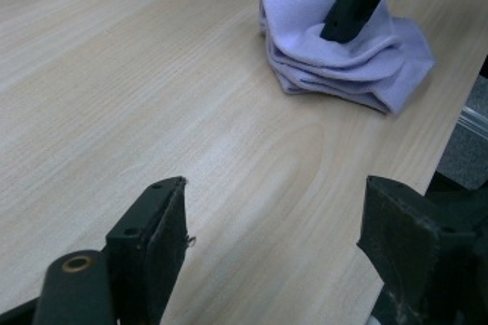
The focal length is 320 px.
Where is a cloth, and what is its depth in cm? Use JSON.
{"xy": [343, 56], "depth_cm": 16.5}
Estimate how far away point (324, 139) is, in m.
0.17
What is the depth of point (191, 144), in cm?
15.1
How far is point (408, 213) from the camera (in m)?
0.07
